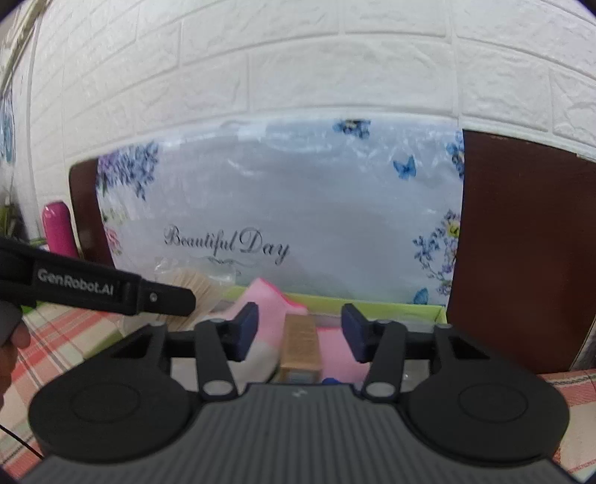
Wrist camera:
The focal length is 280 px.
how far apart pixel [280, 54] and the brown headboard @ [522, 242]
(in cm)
27.5
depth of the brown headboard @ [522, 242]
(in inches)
6.7
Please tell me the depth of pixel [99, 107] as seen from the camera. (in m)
0.344
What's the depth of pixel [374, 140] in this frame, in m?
0.196
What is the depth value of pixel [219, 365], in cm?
6.6
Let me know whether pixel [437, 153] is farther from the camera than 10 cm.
Yep.
